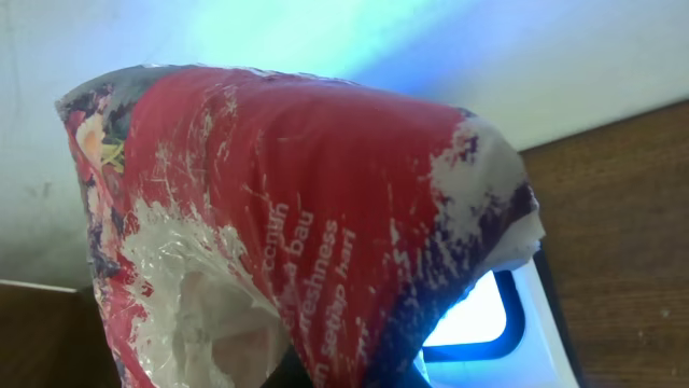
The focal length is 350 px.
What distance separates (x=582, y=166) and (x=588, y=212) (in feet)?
0.09

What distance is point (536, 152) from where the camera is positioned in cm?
20.6

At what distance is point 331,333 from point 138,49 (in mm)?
166

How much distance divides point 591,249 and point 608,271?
12mm

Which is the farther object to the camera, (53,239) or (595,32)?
(53,239)

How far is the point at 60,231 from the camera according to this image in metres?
0.40

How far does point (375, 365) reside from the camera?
0.06 metres

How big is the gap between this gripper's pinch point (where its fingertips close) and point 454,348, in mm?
64

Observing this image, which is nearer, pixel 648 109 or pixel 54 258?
pixel 648 109

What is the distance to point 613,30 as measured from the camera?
14.9 cm

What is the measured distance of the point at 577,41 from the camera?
0.505 feet

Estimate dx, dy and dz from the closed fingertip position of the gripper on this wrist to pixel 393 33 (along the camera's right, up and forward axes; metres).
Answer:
(0.023, 0.105, 0.058)

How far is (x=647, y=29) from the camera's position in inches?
5.84

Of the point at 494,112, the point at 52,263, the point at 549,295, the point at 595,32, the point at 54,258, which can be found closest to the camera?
the point at 595,32

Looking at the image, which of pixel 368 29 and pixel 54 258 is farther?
pixel 54 258

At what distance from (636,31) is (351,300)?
17.6 cm

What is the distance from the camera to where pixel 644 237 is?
161 mm

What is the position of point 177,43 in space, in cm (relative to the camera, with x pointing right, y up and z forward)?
(-7.6, 6.9, 16.0)

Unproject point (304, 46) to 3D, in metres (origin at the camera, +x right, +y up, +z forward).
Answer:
(-0.017, 0.067, 0.161)

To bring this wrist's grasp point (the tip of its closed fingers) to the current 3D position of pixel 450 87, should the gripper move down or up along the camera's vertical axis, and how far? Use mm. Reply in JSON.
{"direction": "up", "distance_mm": 89}

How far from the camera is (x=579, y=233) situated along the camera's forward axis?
17.8 cm

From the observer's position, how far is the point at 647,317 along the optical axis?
151 mm

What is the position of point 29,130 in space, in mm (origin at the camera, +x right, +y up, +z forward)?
(-203, 40, 225)

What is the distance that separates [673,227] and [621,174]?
0.107 feet

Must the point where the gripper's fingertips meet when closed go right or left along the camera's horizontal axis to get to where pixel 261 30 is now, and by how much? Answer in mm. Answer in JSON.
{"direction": "left", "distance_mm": 35}

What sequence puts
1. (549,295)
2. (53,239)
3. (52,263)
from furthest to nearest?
(52,263), (53,239), (549,295)

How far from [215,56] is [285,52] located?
0.112 feet
